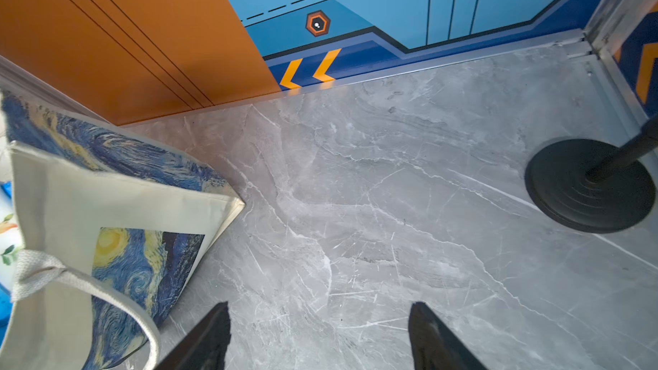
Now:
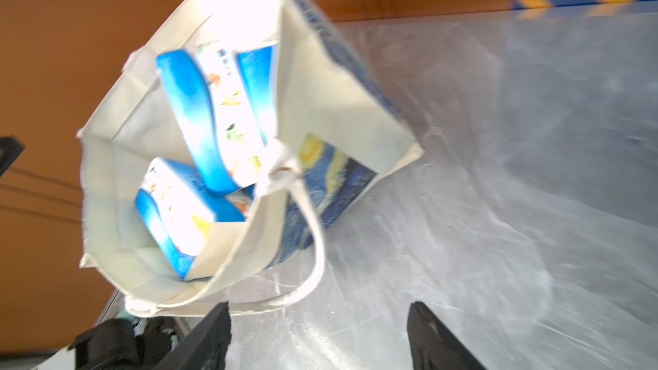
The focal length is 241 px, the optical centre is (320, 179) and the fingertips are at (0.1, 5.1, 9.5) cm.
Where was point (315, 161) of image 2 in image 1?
[123, 248]
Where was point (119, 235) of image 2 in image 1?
out of view
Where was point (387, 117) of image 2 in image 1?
[187, 191]
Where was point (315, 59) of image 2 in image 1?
[76, 173]
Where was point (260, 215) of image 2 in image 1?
[27, 317]
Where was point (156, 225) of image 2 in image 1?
out of view
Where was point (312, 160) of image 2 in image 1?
[119, 248]
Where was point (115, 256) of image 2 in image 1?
out of view
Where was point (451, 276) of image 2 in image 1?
[278, 291]
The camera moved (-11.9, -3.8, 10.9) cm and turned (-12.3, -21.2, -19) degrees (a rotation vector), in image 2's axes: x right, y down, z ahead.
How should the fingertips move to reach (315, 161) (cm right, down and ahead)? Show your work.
In image 1: (123, 248)
Lens distortion: small
Corrected for the turn = (123, 248) rotated by (12.3, 21.2, 19) degrees = (240, 146)
Disparity in x = 240 - 315 = -75 px
Pixels from centre = 240 - 320 = -80 px
Depth = (focal length · move right - pixels from centre · move ahead) / disparity = (241 · (-11.9) - (-80) · 10.9) / (-75) = (-2867.9 - (-872)) / (-75) = -1995.9 / (-75) = 26.6 cm
Right of the camera ≈ -0.5 cm
Down from the camera ≈ -1.8 cm
Offset = (right, down, depth) - fingertips = (-0.5, -1.8, 26.6) - (0.1, 5.1, 9.5) = (-0.6, -6.9, 17.1) cm
Between the fingers? no
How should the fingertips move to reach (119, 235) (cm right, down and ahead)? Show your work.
In image 1: out of view, so can't triangulate
Depth ≈ 25.2 cm
Right of the camera ≈ -21.0 cm
Down from the camera ≈ 5.6 cm
Offset = (right, down, depth) - fingertips = (-21.0, 5.6, 25.2) - (0.1, 5.1, 9.5) = (-21.1, 0.5, 15.7) cm
Between the fingers? no
